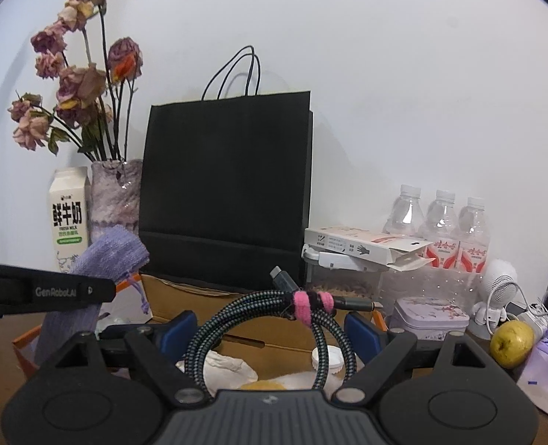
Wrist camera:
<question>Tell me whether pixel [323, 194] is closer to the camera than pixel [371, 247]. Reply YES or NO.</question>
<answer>NO</answer>
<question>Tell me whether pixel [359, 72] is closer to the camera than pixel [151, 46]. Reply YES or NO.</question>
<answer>YES</answer>
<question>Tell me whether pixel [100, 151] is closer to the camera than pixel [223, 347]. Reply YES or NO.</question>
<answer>NO</answer>
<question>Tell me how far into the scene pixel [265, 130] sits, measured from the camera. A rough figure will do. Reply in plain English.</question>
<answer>Pixel [265, 130] sits about 33 cm away.</answer>
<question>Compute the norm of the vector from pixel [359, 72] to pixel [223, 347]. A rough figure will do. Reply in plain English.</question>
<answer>Close to 47 cm.</answer>
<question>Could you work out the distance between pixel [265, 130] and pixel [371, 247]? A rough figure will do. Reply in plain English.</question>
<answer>Close to 19 cm.</answer>
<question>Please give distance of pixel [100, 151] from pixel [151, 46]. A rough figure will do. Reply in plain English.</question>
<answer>Best guess: 28 cm.</answer>
